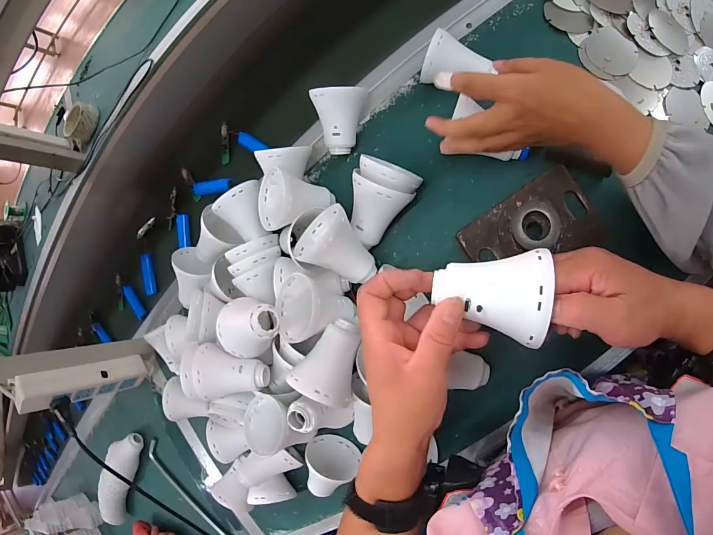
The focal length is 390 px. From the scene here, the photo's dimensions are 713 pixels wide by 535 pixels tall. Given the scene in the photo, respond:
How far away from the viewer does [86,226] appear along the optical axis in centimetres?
56.2

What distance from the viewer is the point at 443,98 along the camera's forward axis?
38.7 centimetres

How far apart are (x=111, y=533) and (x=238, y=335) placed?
0.891 meters

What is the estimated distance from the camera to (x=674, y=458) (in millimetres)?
128

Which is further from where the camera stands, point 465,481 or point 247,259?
point 247,259

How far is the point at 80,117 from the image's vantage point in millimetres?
626

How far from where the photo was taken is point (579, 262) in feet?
0.664

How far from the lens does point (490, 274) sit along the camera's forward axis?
22.8 centimetres

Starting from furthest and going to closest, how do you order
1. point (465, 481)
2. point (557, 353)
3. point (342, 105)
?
point (342, 105)
point (557, 353)
point (465, 481)

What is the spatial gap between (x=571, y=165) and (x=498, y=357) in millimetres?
205

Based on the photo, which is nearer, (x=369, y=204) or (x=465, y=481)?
(x=465, y=481)

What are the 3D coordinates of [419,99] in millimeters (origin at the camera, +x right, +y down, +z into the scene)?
(69, -189, 399)

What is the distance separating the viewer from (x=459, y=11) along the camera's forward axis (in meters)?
0.378

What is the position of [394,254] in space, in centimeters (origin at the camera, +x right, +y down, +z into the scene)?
(4.0, -1.4, 40.7)

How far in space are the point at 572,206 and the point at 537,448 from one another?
0.229 metres

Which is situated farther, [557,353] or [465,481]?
[557,353]

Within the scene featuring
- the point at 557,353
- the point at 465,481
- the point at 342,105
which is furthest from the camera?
the point at 342,105

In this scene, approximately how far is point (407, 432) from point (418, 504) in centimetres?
7.9

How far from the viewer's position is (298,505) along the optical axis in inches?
17.42

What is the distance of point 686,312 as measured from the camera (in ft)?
0.574

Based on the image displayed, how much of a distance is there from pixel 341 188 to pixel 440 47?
19.3 cm

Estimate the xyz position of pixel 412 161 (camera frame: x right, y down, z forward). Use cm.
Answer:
(6.0, -11.5, 40.2)

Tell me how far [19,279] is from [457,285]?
1286 millimetres
